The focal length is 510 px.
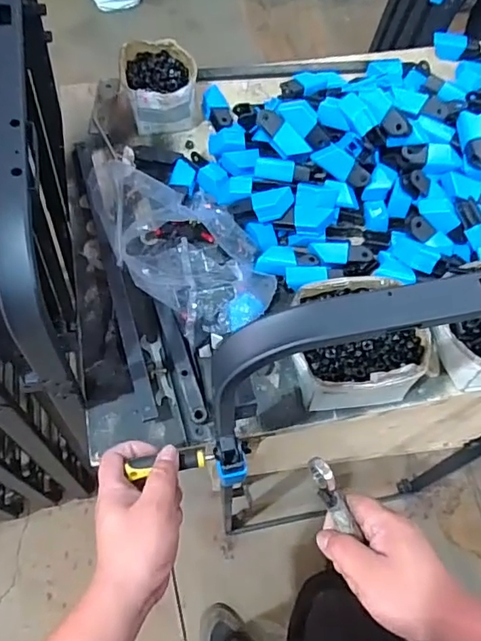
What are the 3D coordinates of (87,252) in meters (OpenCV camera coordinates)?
(-0.212, -0.094, 0.707)

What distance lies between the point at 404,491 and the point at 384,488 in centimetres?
8.7

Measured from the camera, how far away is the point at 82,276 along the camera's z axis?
69.5cm

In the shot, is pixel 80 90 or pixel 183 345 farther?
pixel 80 90

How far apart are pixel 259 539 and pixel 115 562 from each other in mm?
920

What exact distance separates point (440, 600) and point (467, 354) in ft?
0.968

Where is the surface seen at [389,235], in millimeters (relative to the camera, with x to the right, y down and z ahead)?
(211, -120, 729)

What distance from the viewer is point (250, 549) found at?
1237mm

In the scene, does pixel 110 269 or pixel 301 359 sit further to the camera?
pixel 110 269

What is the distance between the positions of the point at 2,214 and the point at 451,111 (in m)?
0.653

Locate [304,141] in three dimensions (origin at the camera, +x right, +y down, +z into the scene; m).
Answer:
(0.089, -0.251, 0.717)

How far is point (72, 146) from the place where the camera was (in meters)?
0.789

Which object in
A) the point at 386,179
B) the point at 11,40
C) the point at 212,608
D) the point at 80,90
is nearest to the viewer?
the point at 11,40

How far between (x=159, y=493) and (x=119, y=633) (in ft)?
0.336

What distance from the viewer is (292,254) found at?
69.7cm

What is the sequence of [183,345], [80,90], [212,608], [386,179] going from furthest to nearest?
1. [212,608]
2. [80,90]
3. [386,179]
4. [183,345]

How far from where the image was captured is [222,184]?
735mm

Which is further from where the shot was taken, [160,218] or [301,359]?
[160,218]

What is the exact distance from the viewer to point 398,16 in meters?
1.071

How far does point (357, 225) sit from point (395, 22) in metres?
0.616

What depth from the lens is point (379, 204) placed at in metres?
0.741

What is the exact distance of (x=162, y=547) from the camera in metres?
0.413

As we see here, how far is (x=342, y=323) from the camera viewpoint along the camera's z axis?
1.166 ft
